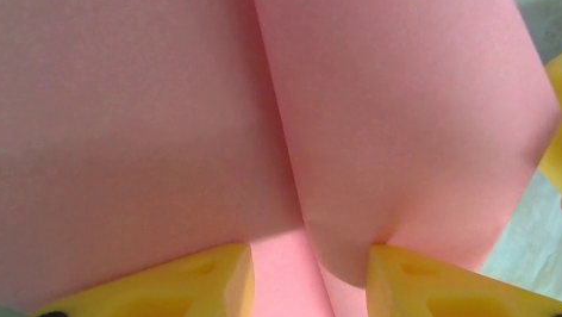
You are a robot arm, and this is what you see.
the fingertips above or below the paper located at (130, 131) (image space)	below
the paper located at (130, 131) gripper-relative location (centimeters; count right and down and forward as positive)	[-2.6, -3.7, -1.1]
